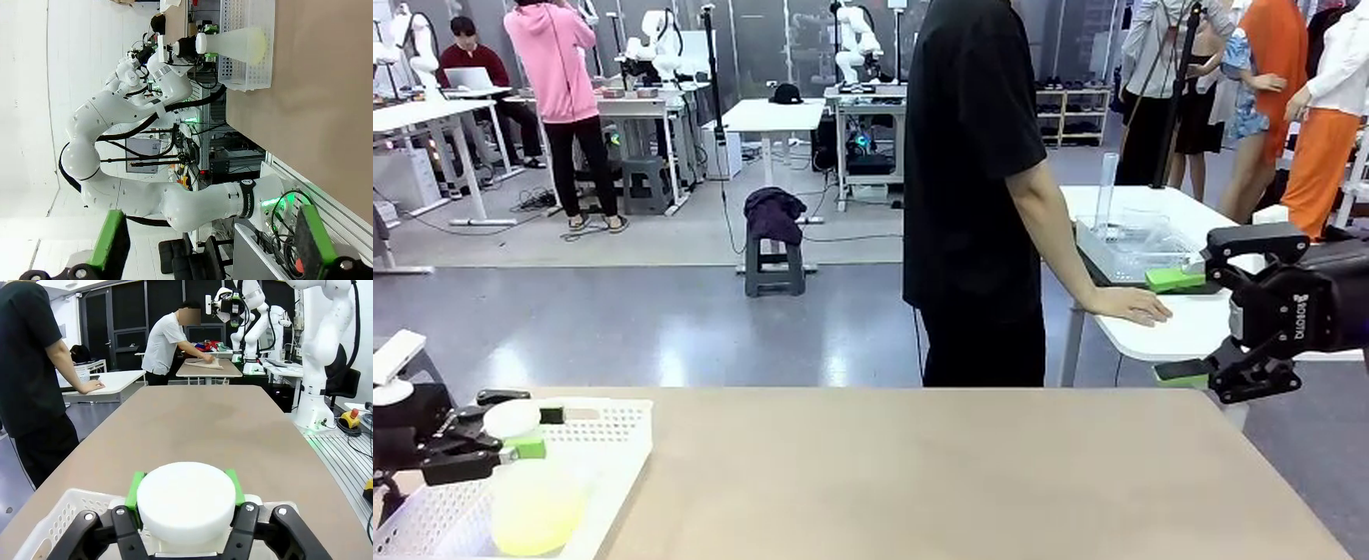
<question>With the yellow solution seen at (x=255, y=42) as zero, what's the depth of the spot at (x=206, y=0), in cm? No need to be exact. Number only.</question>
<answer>252</answer>
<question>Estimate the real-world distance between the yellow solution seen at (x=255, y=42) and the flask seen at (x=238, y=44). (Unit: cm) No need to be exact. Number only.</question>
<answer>5</answer>
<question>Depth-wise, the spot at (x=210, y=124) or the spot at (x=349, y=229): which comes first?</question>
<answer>spot at (x=349, y=229)</answer>
